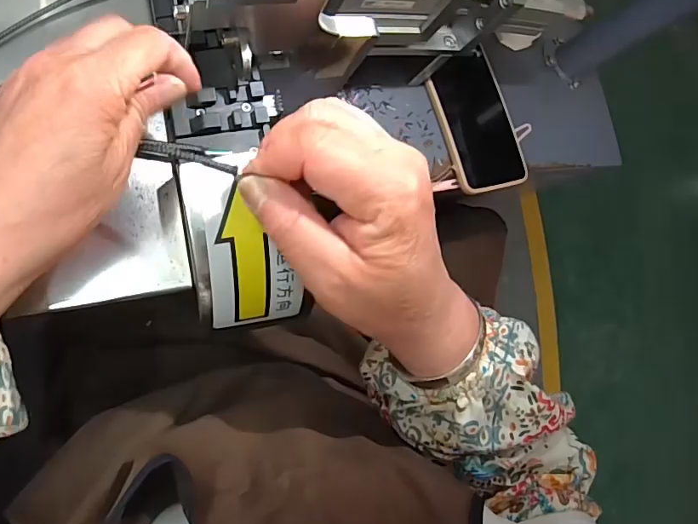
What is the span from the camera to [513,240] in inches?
53.02

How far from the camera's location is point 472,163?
761mm

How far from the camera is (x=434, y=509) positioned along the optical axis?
22.1 centimetres

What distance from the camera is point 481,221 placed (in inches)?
25.46

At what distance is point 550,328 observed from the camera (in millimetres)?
1371

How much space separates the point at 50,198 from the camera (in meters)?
0.16

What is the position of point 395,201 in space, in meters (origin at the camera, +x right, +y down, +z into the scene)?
(0.018, -0.023, 0.200)

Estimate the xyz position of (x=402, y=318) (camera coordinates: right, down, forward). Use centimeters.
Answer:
(2.3, 2.3, 22.3)

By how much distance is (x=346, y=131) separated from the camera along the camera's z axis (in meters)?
0.21

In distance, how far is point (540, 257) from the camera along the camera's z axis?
1.35 m

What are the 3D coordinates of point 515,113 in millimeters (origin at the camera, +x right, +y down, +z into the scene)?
(175, -146, 497)

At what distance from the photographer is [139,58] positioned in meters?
0.18
